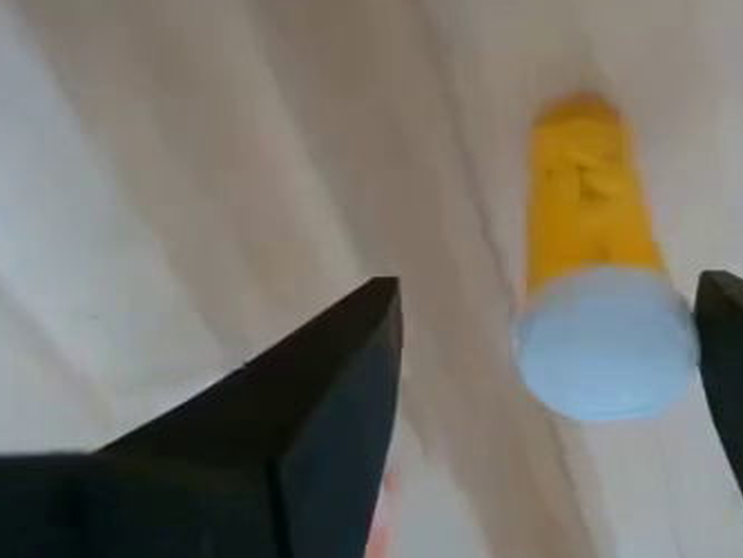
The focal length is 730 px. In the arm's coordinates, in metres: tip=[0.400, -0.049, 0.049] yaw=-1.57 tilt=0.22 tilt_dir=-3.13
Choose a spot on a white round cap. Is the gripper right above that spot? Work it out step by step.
White round cap: pixel (603, 338)
Spot straight below the gripper: (547, 304)
Error right in the image ≈ 0.007 m
Error up in the image ≈ 0.003 m
Image right, in the arm's axes = (cos(yaw), sin(yaw)) = (cos(-1.57), sin(-1.57)) = (0.001, -1.000)
Image up, in the arm's axes = (-sin(yaw), cos(yaw)) = (1.000, 0.001)
Move = error right · image right + error up · image up = 0.007 · (0.001, -1.000) + 0.003 · (1.000, 0.001) = (0.003, -0.007) m
New position = tip + move = (0.400, -0.049) + (0.003, -0.007) = (0.403, -0.056) m
Length of the move = √(0.003² + (-0.007)²) = 0.008 m
Lined up (within 0.02 m)? 0.008 < 0.02, so yes
